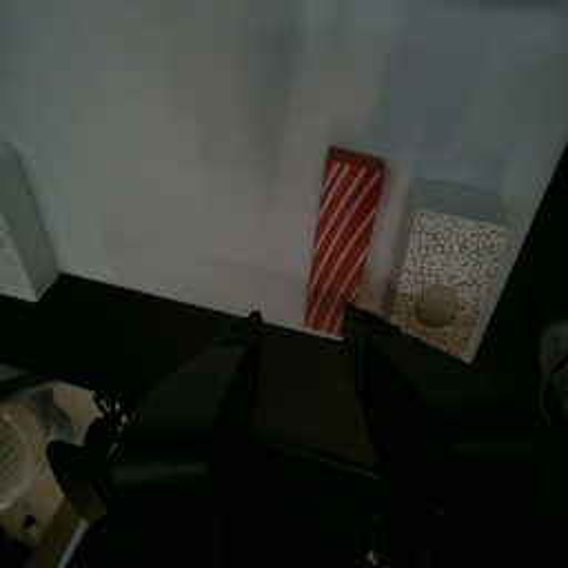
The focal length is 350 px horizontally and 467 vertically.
Give the 3D distance separating the rice at pixel (447, 274) and the white mat at pixel (178, 134).
13.2 cm
How far into the scene is pixel (196, 32), counting from the camera?
14.6 cm
What's the camera's distance to pixel (382, 260)?
16.9 cm
Which one's nearer, the white mat at pixel (178, 134) or the rice at pixel (447, 274)?
the rice
how far away is pixel (440, 167) from the camera in this shot
14.3 cm
Which is farther out, pixel (480, 387) or pixel (418, 120)?
pixel (418, 120)
Tell me whether pixel (138, 85) is closer to the camera than pixel (504, 218).
no
